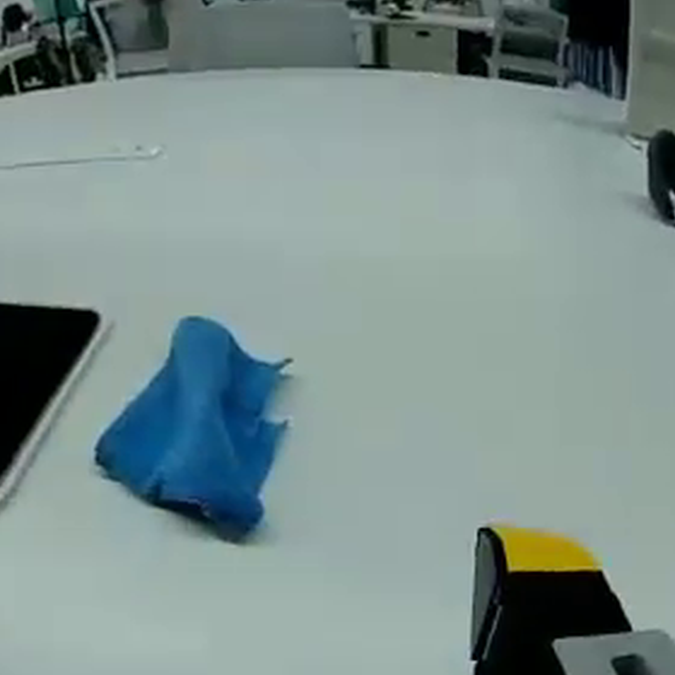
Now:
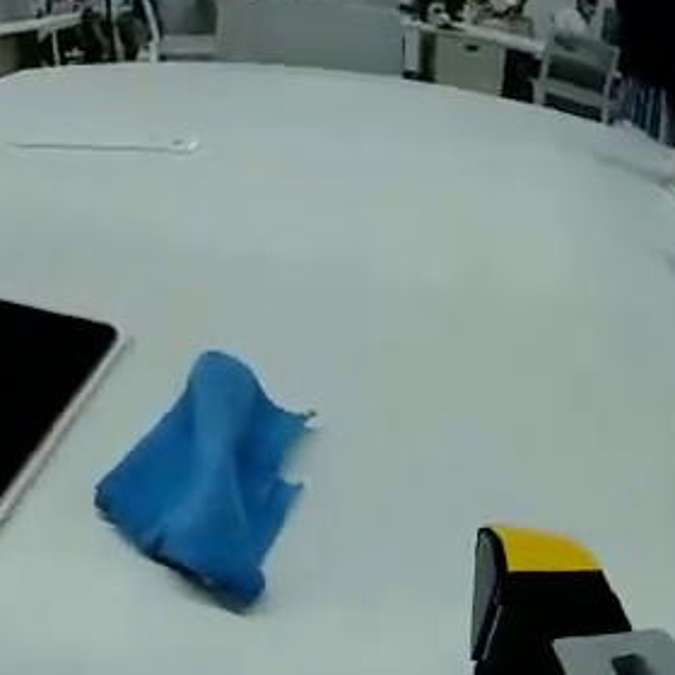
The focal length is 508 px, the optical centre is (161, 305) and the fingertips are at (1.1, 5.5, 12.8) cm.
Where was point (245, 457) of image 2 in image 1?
[229, 404]
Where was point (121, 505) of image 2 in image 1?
[120, 460]
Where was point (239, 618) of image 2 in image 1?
[241, 548]
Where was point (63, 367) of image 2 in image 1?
[53, 355]
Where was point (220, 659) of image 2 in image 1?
[224, 592]
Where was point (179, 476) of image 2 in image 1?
[171, 427]
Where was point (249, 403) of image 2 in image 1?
[228, 358]
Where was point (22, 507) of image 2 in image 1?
[27, 478]
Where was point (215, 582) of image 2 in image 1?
[214, 512]
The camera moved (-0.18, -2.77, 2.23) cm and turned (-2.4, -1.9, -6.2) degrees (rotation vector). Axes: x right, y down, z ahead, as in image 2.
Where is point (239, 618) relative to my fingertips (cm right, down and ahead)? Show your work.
Same point in image 1: (241, 548)
Lens distortion: too large to triangulate
Estimated depth: about 17.7 cm
Right of the camera: about 3.2 cm
Down from the camera: about 12.8 cm
Offset = (right, down, depth) - fingertips = (3.2, 12.8, 17.7) - (1.1, 5.5, 12.8) = (2.1, 7.3, 4.9) cm
Between the fingers? no
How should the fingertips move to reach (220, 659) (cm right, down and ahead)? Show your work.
Same point in image 1: (224, 592)
Lens distortion: too large to triangulate
Estimated depth: about 16.3 cm
Right of the camera: about 2.3 cm
Down from the camera: about 13.9 cm
Offset = (right, down, depth) - fingertips = (2.3, 13.9, 16.3) - (1.1, 5.5, 12.8) = (1.2, 8.4, 3.5) cm
Between the fingers? no
